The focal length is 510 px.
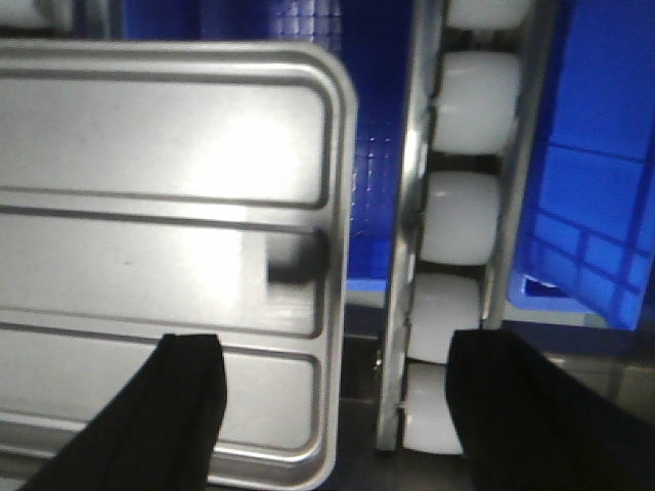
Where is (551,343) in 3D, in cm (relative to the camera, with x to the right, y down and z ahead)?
(9.2, 4.7, 20.9)

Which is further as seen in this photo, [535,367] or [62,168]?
[62,168]

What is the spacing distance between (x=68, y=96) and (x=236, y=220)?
0.061 metres

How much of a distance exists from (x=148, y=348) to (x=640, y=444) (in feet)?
0.466

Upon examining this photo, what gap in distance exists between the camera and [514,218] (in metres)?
0.162

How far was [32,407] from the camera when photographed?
7.05 inches

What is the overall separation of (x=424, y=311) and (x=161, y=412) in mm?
109

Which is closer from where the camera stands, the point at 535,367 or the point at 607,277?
the point at 535,367

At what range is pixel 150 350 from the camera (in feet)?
0.552

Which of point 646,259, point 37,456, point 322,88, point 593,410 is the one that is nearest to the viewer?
point 593,410

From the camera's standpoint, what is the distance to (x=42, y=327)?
0.172 meters

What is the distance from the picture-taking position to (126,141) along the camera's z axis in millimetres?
149

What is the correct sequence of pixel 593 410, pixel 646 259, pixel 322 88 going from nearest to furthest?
pixel 593 410 < pixel 322 88 < pixel 646 259

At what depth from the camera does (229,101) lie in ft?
0.468

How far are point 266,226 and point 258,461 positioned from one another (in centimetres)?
8.2

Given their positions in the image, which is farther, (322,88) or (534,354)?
(322,88)

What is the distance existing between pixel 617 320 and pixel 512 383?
0.415 metres

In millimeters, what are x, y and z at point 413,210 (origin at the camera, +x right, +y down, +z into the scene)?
(28, -6, 164)

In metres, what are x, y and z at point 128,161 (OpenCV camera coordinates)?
(-0.059, -0.020, 0.151)

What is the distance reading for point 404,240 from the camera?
168 millimetres

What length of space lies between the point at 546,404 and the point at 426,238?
8.2cm

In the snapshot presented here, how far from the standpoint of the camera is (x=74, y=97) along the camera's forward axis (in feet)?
0.488

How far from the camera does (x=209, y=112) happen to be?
0.473 feet
